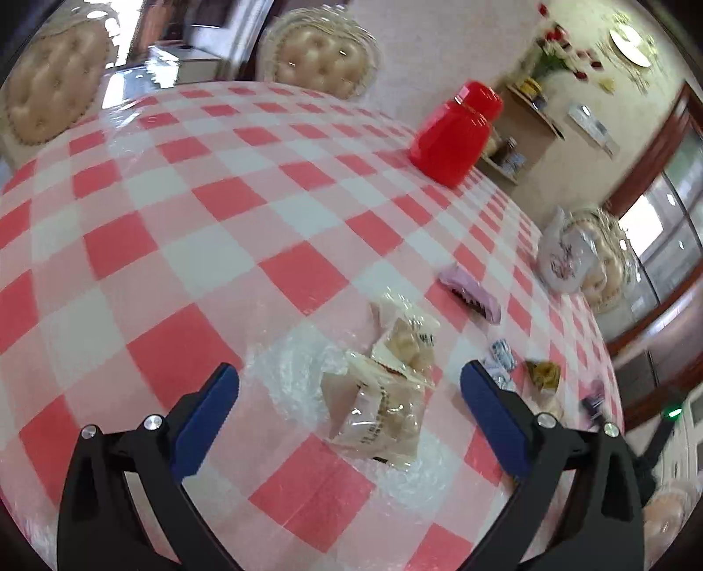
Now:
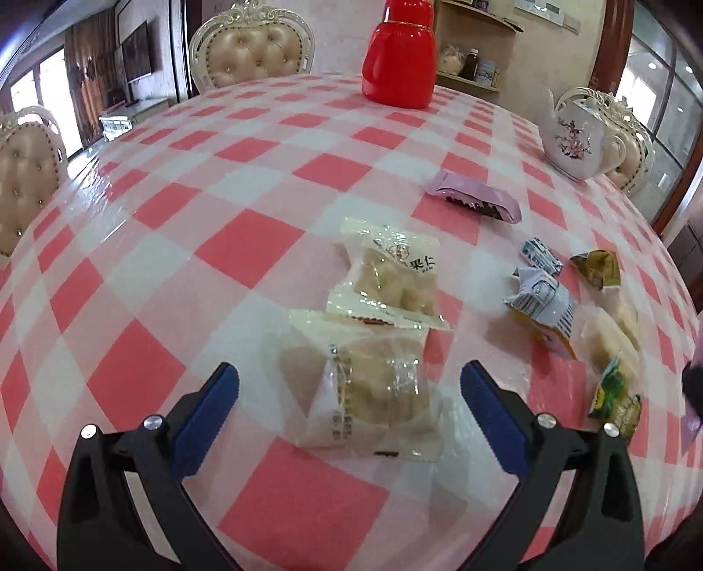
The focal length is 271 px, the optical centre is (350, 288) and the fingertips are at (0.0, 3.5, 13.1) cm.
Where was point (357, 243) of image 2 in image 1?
[392, 311]
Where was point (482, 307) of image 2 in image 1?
[454, 380]
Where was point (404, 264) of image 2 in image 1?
[418, 337]
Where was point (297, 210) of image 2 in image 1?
[345, 260]
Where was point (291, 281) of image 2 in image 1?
[336, 321]
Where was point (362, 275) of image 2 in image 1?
[392, 336]
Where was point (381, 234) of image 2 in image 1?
[407, 309]
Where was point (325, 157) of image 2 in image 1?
[371, 215]
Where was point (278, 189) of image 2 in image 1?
[332, 232]
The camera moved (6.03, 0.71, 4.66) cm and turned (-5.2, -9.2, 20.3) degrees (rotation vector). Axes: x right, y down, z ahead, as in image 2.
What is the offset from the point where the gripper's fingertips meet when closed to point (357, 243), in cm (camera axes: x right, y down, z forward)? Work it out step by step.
Match in image 1: (392, 311)
Lens distortion: small
Without the rotation = (392, 311) rotated by (5.2, 9.2, -20.3) degrees = (438, 263)
Parallax in x = 438 − 357 = 81 px
Pixels from centre = 438 − 350 = 88 px
Depth = (focal length × move right − pixels from centre × move ahead) ÷ parallax = (271 × 6.03 − 88 × 4.66) ÷ 81 = (1634.13 − 410.08) ÷ 81 = 1224.05 ÷ 81 = 15.1 cm
Right of the camera = (x − centre x) × depth ÷ focal length = (357 − 350) × 15.1 ÷ 271 = 0.4 cm
Down from the camera = (y − centre y) × depth ÷ focal length = (243 − 288) × 15.1 ÷ 271 = -2.5 cm
Offset = (right, down, depth) − fingertips = (0.4, -2.5, 15.1) − (0.0, 3.5, 13.1) = (0.4, -6.0, 2.0) cm
Would the fingertips close on that exact spot? no
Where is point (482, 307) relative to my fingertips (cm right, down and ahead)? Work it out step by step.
Match in image 1: (454, 380)
Lens distortion: too large to triangulate
Estimated depth ≈ 15.4 cm
Right of the camera ≈ 8.2 cm
Down from the camera ≈ 1.1 cm
Offset = (right, down, depth) − fingertips = (8.2, 1.1, 15.4) − (0.0, 3.5, 13.1) = (8.2, -2.4, 2.3) cm
Would the fingertips close on that exact spot? no
